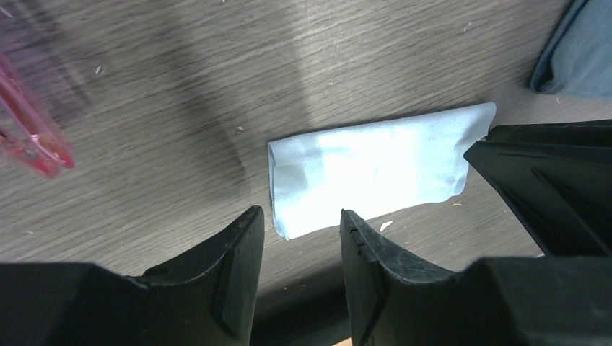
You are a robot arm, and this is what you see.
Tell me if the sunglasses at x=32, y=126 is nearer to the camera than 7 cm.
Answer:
No.
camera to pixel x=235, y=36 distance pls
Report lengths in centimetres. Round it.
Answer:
The depth is 11 cm.
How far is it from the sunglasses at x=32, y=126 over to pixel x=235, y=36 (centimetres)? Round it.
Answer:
My estimate is 8 cm.
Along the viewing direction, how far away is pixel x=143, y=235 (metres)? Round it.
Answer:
0.15 m from the camera.
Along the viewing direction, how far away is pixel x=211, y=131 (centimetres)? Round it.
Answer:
Somewhere near 13 cm.
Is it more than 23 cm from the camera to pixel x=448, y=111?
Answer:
No.
